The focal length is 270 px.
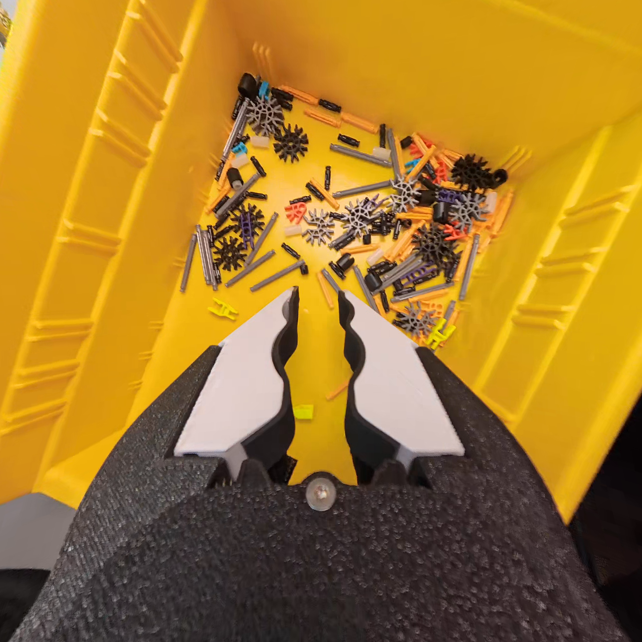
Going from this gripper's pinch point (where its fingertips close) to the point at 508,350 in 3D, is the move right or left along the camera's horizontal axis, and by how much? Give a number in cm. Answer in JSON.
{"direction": "right", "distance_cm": 8.5}

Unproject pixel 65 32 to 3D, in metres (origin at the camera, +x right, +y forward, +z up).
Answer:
(-0.087, 0.092, 0.098)

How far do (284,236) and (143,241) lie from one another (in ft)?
0.27

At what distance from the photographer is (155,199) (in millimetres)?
147

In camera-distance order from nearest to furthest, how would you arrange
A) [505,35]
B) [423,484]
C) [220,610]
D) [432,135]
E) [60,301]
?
1. [220,610]
2. [423,484]
3. [505,35]
4. [60,301]
5. [432,135]

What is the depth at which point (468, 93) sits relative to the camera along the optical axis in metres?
0.13

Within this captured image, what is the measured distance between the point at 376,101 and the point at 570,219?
11.9 centimetres

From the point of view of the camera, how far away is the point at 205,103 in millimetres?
152

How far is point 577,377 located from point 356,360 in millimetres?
73

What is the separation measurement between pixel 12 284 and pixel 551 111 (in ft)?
0.79

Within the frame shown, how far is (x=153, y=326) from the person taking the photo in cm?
18.5

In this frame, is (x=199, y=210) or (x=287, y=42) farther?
(x=199, y=210)

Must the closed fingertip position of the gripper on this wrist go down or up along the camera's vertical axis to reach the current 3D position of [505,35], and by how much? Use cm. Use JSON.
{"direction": "up", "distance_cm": 9.5}

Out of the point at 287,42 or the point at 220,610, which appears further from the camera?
the point at 287,42

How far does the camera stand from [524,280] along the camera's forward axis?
128mm

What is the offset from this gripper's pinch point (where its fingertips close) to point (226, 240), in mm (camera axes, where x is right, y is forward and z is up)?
(-64, 30, 40)

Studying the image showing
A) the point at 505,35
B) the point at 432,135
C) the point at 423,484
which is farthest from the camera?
the point at 432,135

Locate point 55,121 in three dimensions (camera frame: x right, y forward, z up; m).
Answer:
(-0.097, 0.099, 0.073)

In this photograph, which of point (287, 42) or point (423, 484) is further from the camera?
point (287, 42)

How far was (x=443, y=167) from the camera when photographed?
167 millimetres

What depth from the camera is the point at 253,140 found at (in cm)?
17.4

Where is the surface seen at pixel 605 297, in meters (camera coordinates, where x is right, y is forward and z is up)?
(0.097, 0.091, 0.008)

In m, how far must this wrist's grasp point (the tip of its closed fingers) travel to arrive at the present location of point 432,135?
0.12

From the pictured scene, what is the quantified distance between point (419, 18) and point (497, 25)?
0.03m

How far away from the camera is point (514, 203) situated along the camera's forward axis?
16.2cm

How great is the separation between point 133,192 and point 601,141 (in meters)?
0.22

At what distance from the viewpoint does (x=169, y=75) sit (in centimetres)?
12.9
